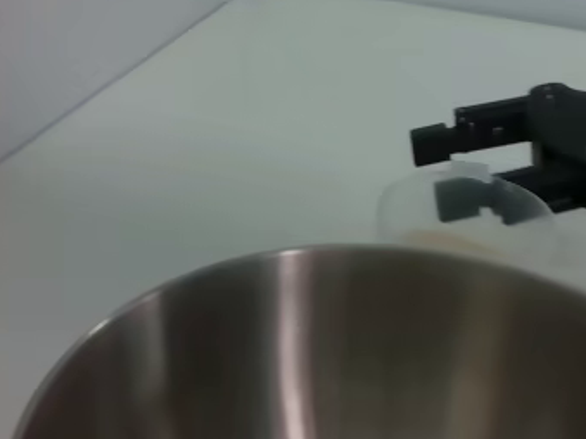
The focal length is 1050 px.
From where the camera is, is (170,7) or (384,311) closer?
(384,311)

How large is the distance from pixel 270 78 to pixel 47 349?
0.317m

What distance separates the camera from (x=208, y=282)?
36.6 cm

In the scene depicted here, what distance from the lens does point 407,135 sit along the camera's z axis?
65.7 centimetres

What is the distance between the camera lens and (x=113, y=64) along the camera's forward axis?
0.702m

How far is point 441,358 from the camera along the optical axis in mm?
397

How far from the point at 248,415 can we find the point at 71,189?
24.4 centimetres

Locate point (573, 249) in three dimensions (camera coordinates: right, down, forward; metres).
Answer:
(0.142, 0.015, 0.553)

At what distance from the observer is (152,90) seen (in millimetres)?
698

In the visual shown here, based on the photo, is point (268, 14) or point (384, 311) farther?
point (268, 14)

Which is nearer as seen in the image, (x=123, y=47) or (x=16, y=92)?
(x=16, y=92)

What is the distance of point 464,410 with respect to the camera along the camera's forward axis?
39.7 cm

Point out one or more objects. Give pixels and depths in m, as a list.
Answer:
- cup (469, 215): 0.482 m
- bowl (401, 438): 0.401 m

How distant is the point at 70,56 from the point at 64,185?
0.103m

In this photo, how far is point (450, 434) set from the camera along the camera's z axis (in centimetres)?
39.9

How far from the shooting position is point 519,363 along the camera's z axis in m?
0.390

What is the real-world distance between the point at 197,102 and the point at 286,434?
336 mm

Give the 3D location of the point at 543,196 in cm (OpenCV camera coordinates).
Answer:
(11.3, -1.1, 48.7)
